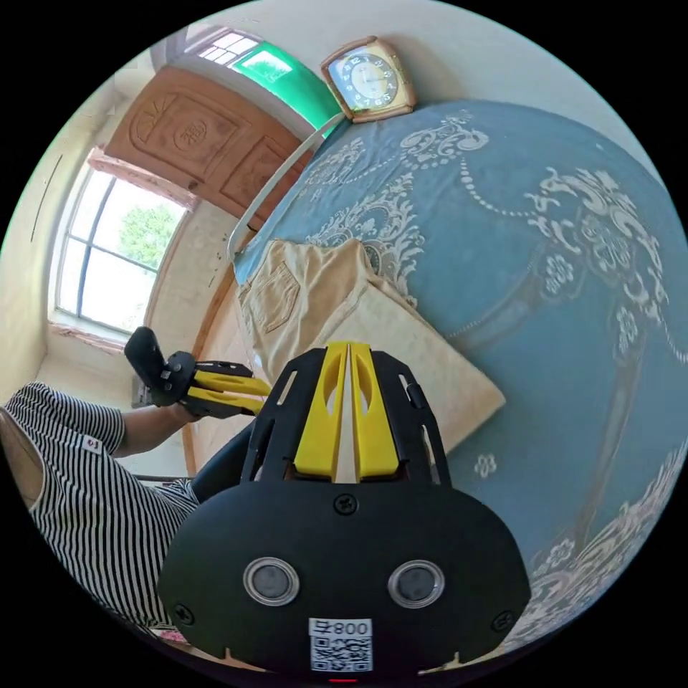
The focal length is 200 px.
What's the additional depth of the spot at pixel (365, 263) compared with the spot at pixel (526, 323)? Report lengths in centimetres. Leave out the unit.
18.7
Estimate depth: the spot at pixel (522, 413). Report lengths in centimetres. Leave out the unit.
19.4
Is the spot at pixel (459, 333) more in the foreground than the spot at pixel (212, 333)? (yes/no)
Yes.
Find the depth of the spot at pixel (388, 275). Report lengths in centimetres. Leave out the unit.
38.4
Camera-to-spot at pixel (312, 297) range? Report lengths in centimetres. Leave out the unit.
45.2
What's the straight distance from the spot at pixel (459, 333) over to the spot at pixel (365, 263)? Report lengths in centimetres. Leave out the unit.
24.1
How far is the spot at pixel (388, 275) away from the spot at pixel (526, 323)? Report lengths in centimetres. Leave out the unit.
26.6
